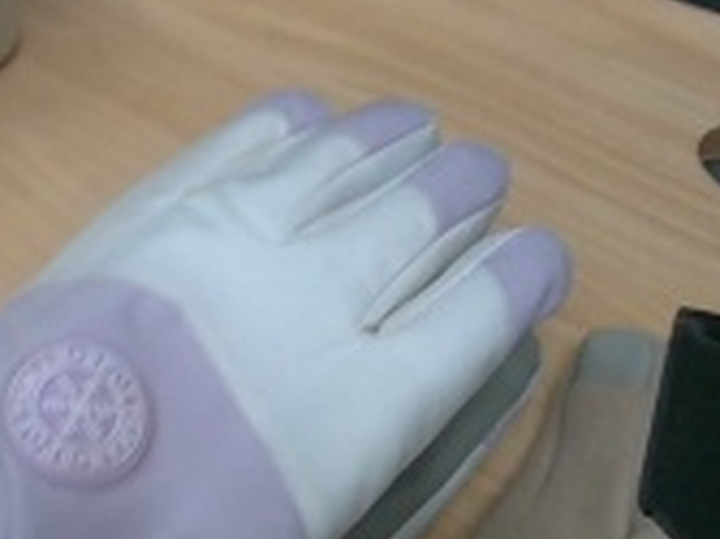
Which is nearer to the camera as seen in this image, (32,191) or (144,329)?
(144,329)

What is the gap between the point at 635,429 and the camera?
0.262 m

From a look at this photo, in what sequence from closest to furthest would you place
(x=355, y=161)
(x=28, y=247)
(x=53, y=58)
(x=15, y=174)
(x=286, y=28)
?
(x=355, y=161) → (x=28, y=247) → (x=15, y=174) → (x=53, y=58) → (x=286, y=28)

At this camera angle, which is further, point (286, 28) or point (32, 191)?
point (286, 28)

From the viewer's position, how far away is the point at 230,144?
236 millimetres

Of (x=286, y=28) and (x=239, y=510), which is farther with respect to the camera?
(x=286, y=28)

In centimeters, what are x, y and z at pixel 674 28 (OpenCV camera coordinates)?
(12.8, -10.1, 42.7)

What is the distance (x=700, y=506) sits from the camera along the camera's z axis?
3.63 inches

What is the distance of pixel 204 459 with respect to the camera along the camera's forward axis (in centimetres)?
17.1

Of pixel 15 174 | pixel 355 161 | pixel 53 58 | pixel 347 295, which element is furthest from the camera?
pixel 53 58

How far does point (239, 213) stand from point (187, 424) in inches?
2.18

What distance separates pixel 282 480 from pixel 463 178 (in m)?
0.094

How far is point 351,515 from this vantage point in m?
0.179

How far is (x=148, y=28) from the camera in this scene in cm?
39.7

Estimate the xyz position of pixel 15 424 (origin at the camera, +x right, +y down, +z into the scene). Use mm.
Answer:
(-64, 29, 167)

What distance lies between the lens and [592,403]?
0.266 m

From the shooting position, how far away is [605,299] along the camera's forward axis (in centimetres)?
31.1

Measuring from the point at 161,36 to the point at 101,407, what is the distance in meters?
0.257

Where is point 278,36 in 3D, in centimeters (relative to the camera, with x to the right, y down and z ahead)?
(-3.6, -9.8, 39.9)

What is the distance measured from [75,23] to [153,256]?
0.233m

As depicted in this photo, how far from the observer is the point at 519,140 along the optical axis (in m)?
0.365

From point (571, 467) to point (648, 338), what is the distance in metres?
0.049
